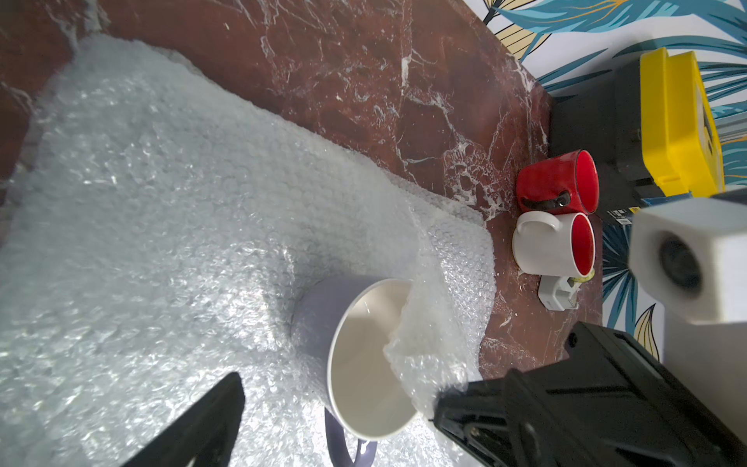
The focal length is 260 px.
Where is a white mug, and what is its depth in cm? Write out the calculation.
Position in the image: (553, 240)
Opposite edges: (553, 275), (555, 215)
Span in the image = √((555 − 553)² + (275 − 215)²) = 60 px
Physical span ≈ 8.4 cm
Distance from the camera = focal length × physical span ÷ span in the image = 260 × 8.4 ÷ 60 = 36.4 cm
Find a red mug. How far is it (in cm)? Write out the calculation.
Position in the image: (558, 183)
Opposite edges: (557, 156), (558, 214)
Span in the image = √((558 − 557)² + (214 − 156)²) = 58 px
Physical span ≈ 8.1 cm
Distance from the camera = focal length × physical span ÷ span in the image = 260 × 8.1 ÷ 58 = 36.3 cm
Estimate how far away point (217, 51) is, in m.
0.203
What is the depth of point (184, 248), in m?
0.171
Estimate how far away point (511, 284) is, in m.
0.403
